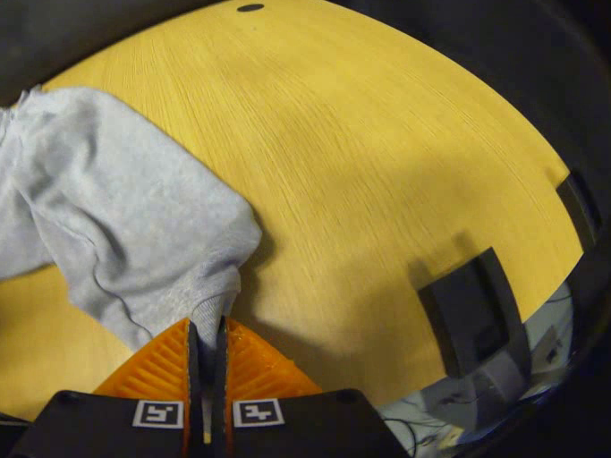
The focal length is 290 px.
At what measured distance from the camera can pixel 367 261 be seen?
0.616ft

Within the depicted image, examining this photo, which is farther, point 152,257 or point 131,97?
point 131,97

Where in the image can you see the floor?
(440, 425)

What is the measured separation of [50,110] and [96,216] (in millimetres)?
283

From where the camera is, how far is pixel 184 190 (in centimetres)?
20.5

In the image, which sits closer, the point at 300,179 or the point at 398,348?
the point at 398,348

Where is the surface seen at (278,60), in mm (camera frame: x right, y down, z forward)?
(-16, -230, 295)

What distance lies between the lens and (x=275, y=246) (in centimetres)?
19.5

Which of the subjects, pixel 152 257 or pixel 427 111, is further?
pixel 427 111

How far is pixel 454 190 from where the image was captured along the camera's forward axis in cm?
20.7

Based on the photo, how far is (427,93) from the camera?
0.838ft

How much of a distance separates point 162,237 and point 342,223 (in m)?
0.13

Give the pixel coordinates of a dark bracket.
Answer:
[471,313]

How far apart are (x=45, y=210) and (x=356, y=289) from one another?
0.898ft

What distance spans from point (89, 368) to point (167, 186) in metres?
0.18

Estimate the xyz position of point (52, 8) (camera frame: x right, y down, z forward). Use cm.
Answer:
(-48.0, -55.1, 24.1)

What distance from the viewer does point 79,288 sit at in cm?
15.7

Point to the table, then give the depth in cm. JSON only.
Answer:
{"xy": [377, 143], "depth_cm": 22.9}

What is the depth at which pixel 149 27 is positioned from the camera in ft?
1.43

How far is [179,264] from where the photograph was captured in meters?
0.17
